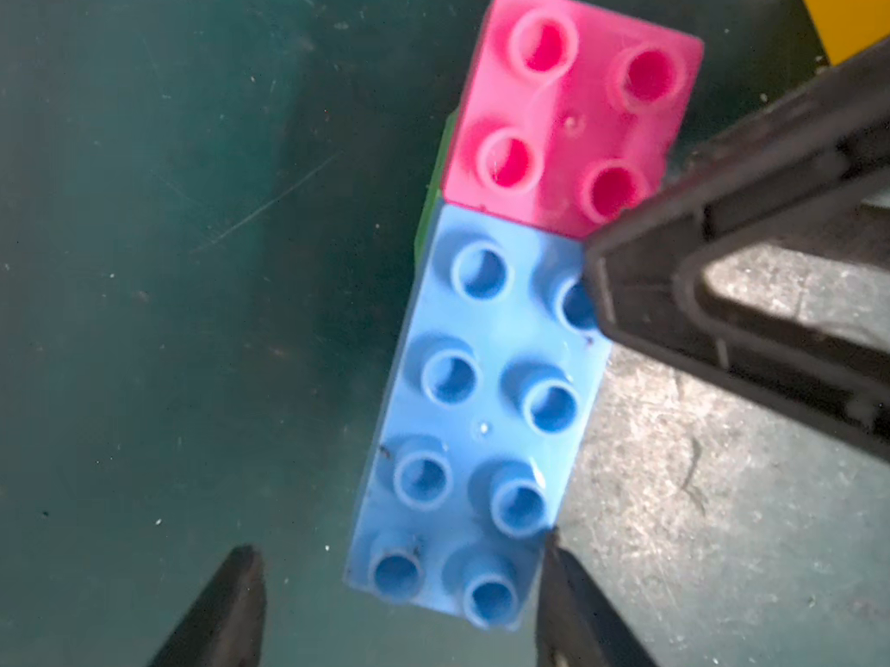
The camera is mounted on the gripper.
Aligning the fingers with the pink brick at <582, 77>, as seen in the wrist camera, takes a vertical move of 71 millimetres up.
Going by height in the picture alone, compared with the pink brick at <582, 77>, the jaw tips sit lower.
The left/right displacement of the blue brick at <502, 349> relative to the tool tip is 17 millimetres to the right.
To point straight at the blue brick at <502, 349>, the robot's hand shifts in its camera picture up.
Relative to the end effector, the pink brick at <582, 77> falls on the right.
